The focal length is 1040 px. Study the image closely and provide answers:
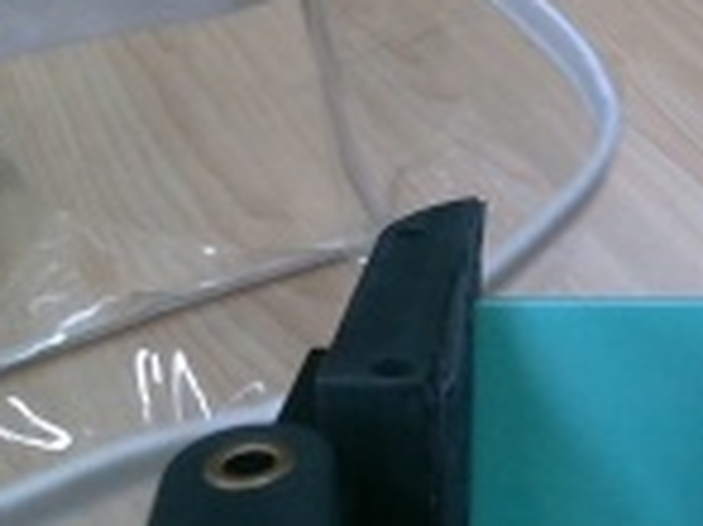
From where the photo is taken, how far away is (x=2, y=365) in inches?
17.31

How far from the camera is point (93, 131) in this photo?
0.518m

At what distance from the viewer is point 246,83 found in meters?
0.519

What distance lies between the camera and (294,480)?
0.228 feet

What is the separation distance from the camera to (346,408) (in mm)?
74

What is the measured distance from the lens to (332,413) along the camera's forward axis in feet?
0.243

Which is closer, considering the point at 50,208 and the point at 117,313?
the point at 117,313

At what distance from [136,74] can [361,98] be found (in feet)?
0.384

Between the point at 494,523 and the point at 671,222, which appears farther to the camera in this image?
the point at 671,222

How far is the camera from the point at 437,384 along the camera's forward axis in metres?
0.074

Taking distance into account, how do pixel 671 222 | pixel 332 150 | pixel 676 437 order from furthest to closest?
pixel 332 150, pixel 671 222, pixel 676 437

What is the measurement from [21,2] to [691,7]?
0.314 m

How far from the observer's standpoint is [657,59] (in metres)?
0.476

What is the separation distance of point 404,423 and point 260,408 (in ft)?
1.116

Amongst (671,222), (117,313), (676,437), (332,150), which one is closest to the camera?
(676,437)

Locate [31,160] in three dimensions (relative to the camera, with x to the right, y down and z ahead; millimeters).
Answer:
(-143, -48, 514)

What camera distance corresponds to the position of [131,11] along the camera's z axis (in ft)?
1.049

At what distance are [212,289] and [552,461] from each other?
1.172ft

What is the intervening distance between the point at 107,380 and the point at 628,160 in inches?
9.07

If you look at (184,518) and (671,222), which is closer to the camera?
(184,518)

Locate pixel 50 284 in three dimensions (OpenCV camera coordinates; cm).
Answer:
(-12.1, 0.8, 46.7)

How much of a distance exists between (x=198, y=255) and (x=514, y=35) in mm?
183

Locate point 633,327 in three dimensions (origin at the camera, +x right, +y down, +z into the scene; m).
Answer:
(0.026, 0.006, 0.092)
